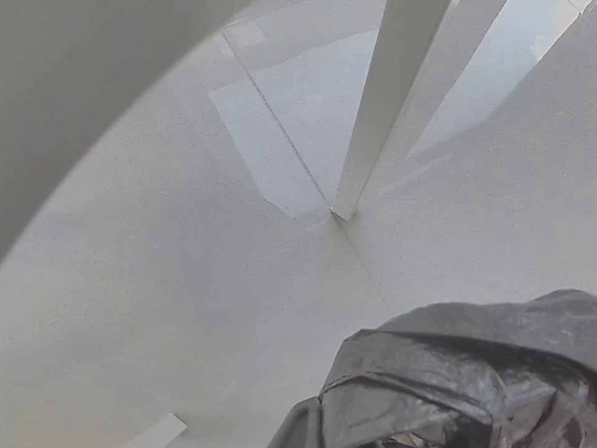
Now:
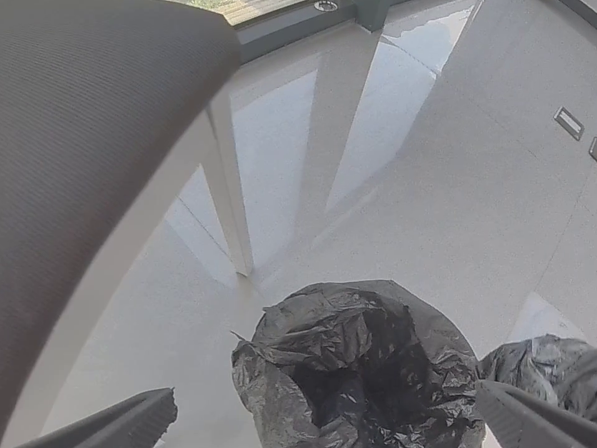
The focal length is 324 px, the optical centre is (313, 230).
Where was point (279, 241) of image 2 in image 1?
[391, 178]
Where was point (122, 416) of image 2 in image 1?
on the gripper
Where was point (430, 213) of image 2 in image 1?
[580, 191]
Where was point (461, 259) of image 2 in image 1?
out of view
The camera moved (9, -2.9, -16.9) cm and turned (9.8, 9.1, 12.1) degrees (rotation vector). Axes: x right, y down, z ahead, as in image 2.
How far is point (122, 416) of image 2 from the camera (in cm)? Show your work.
In image 1: it moves with the camera, so can't triangulate
Estimated depth ≈ 6.8 cm
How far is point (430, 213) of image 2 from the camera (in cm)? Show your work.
In image 1: (580, 191)
Lens distortion: too large to triangulate
Estimated depth ≈ 66.2 cm
